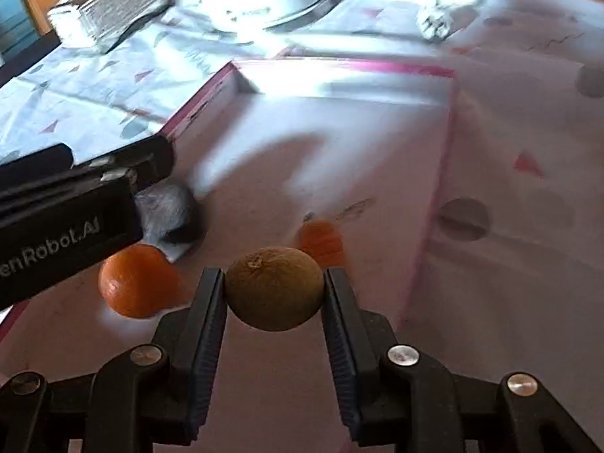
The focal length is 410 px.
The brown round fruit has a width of 2.8 cm.
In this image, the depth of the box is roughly 29.7 cm.
